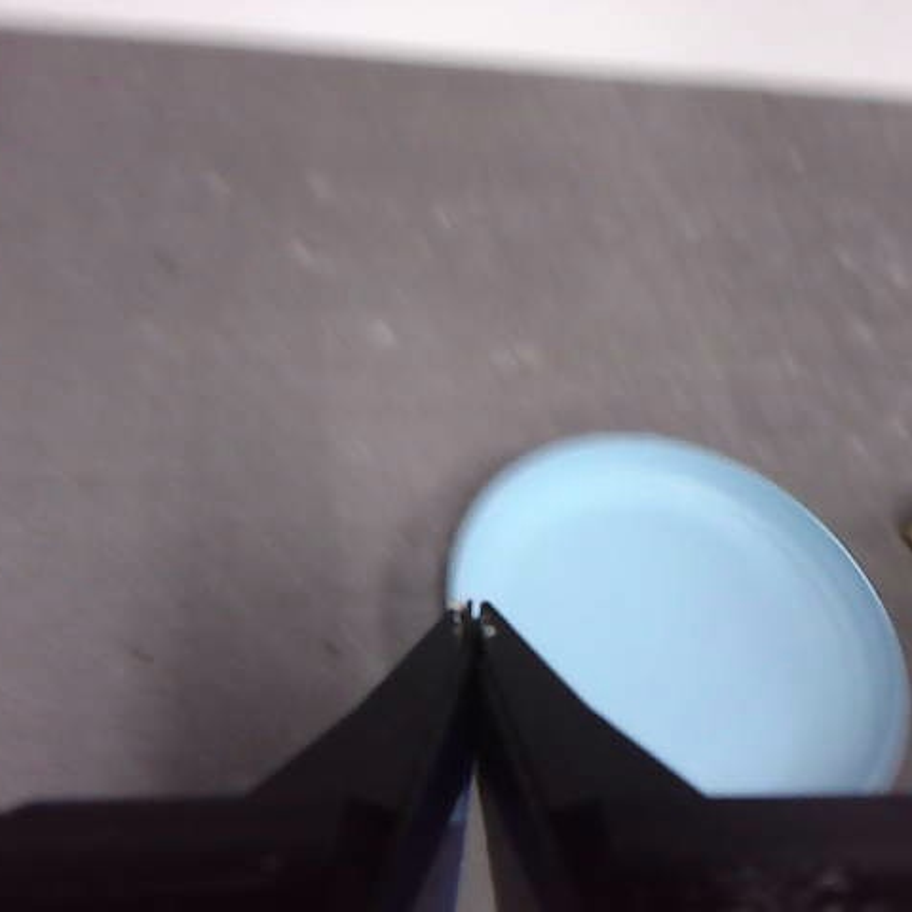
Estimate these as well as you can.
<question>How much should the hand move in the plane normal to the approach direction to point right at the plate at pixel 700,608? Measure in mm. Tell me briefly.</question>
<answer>Move 106 millimeters right and 136 millimeters down.</answer>
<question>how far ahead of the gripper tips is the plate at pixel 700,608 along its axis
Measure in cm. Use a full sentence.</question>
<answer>The forward distance from the fingertips along the gripper's pointing direction to the plate at pixel 700,608 is 23.9 centimeters.</answer>
